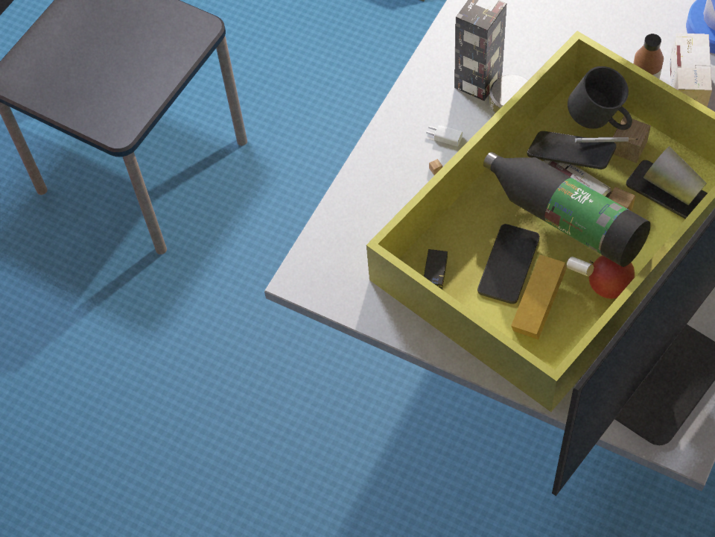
<question>Compute the norm of the vector from the bottle @ column 571, row 206 to point column 436, row 377. In centimeters, please. Just the number.</question>
<answer>99</answer>
<question>Camera distance of the bottle @ column 571, row 206? In centimeters, please. Just the number.</question>
<answer>224</answer>
<question>What distance is the block @ column 538, row 297 from the camera at? In centimeters, please. Just the number.</question>
<answer>227</answer>
<question>how much deeper in the frame is point column 533, row 424 than point column 382, row 259
In centimeters, please. Just the number.</question>
<answer>82</answer>
<question>i need the depth for point column 425, row 106
In centimeters, please. Just the number.</question>
<answer>255</answer>
